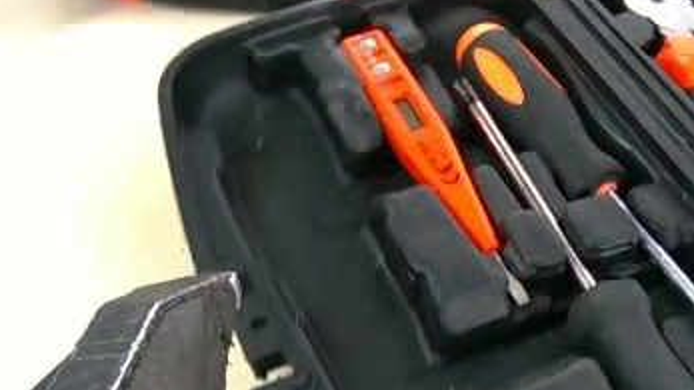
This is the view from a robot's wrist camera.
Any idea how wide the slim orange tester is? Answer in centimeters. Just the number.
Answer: 1.9
